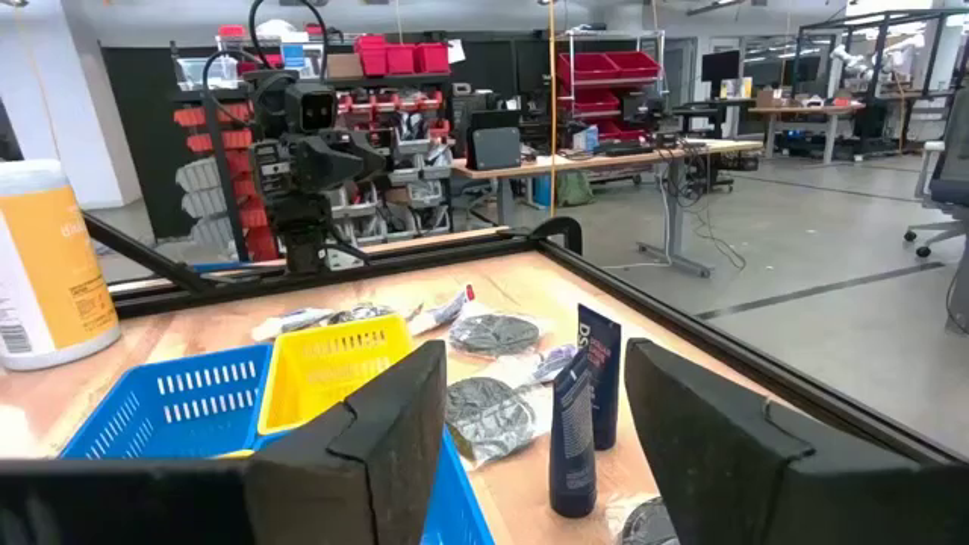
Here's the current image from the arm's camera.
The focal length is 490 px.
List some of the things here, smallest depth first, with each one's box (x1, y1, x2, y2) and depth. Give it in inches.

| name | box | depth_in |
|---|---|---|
| blue plastic basket | [254, 430, 495, 545] | 10.5 |
| dark blue tube | [550, 350, 597, 518] | 11.4 |
| dark blue tube | [577, 304, 622, 450] | 12.8 |
| blue plastic basket | [61, 344, 273, 459] | 16.2 |
| yellow plastic basket | [257, 315, 412, 436] | 17.3 |
| white orange canister | [0, 160, 120, 371] | 20.3 |
| red storage bin | [354, 35, 388, 77] | 83.0 |
| red storage bin | [386, 44, 415, 74] | 84.6 |
| red storage bin | [415, 42, 451, 74] | 86.6 |
| computer monitor | [701, 50, 740, 85] | 189.5 |
| red storage bin | [557, 53, 621, 85] | 192.1 |
| red storage bin | [574, 89, 619, 114] | 194.5 |
| red storage bin | [606, 51, 660, 79] | 197.4 |

